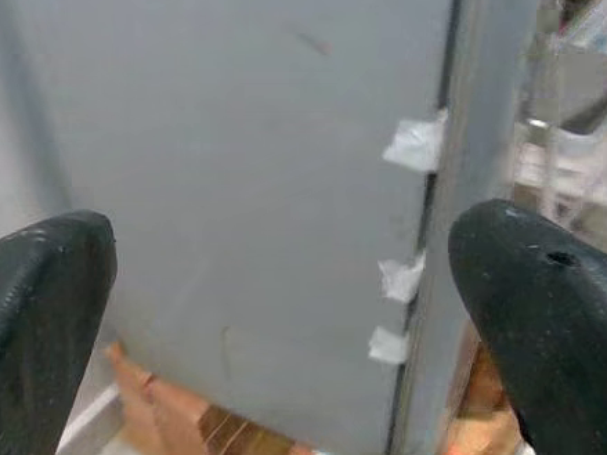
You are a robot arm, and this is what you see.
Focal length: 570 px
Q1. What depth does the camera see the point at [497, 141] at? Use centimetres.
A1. 38.2 cm.

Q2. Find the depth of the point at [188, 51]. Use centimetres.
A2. 43.9 cm.

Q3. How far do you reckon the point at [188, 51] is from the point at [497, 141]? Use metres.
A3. 0.240 m.

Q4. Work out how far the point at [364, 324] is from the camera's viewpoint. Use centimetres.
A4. 51.5 cm.

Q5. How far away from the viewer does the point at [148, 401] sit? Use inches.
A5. 32.7 in.

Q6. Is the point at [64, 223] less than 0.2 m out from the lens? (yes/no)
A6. Yes.

